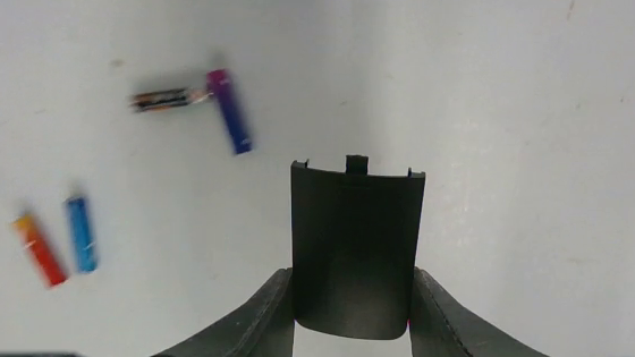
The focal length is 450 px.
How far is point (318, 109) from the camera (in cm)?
22.9
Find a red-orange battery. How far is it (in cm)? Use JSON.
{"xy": [25, 226], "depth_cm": 25.0}
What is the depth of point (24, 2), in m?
0.223
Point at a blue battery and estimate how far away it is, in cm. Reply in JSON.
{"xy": [83, 239], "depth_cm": 24.9}
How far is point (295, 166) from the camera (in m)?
0.126
